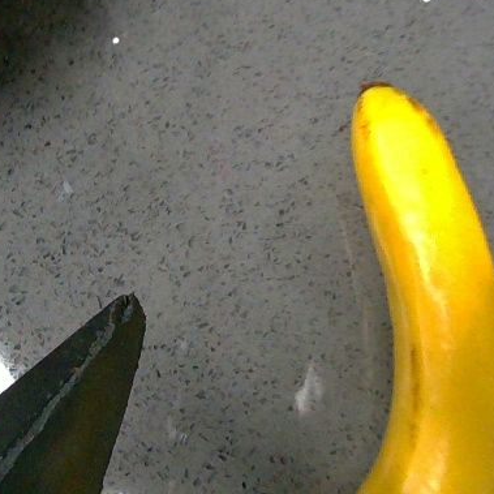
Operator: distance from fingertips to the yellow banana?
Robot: approx. 8 cm
